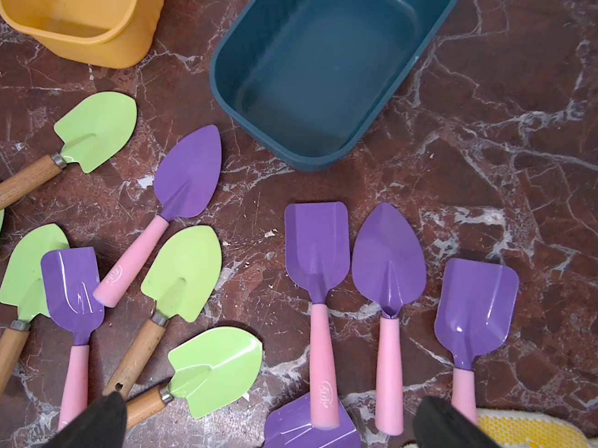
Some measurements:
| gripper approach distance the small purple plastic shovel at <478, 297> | 18 centimetres |
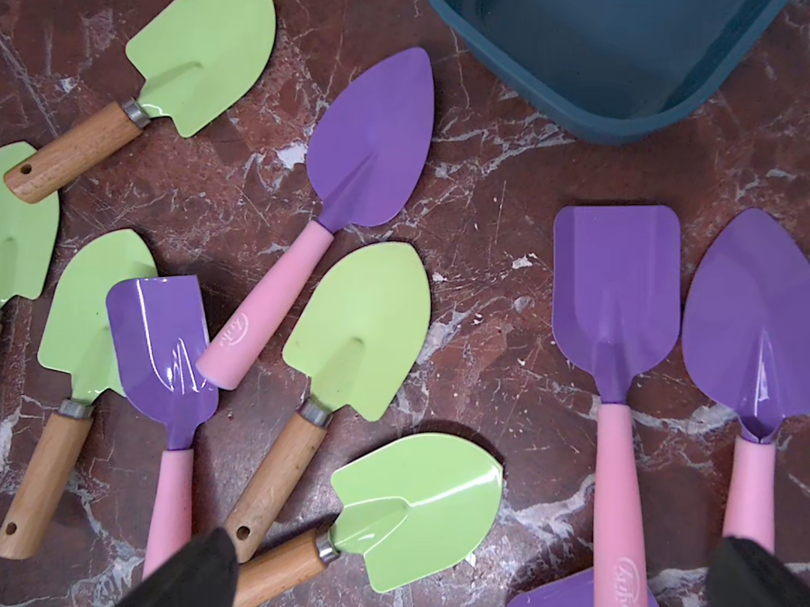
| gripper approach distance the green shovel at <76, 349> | 21 centimetres |
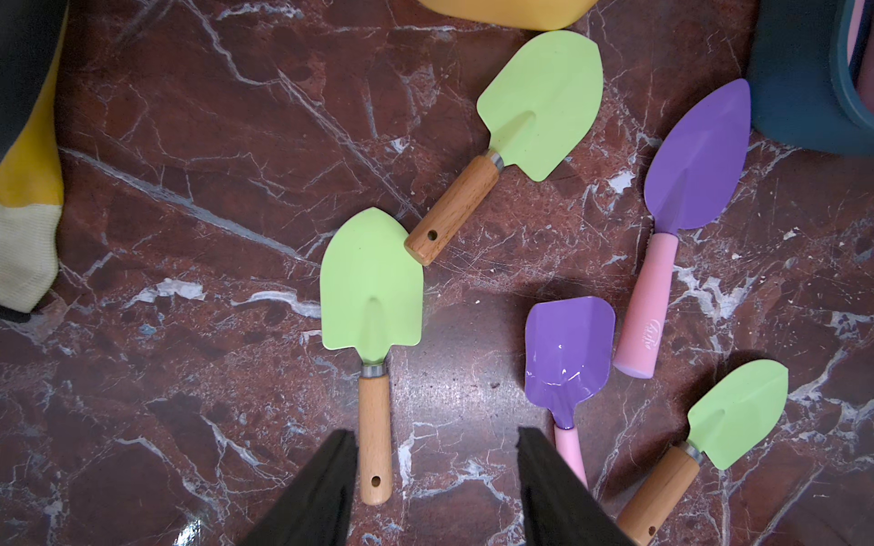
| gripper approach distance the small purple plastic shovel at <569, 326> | 12 centimetres |
